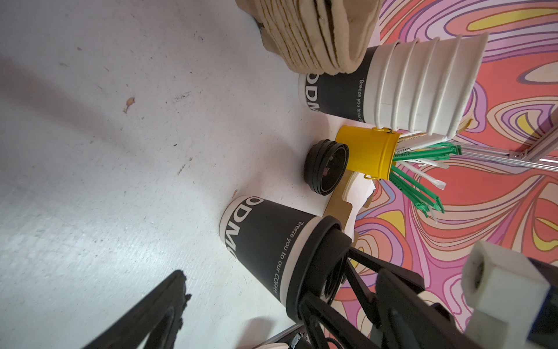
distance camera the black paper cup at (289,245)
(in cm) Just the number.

15.9

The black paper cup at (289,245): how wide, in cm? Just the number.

7.7

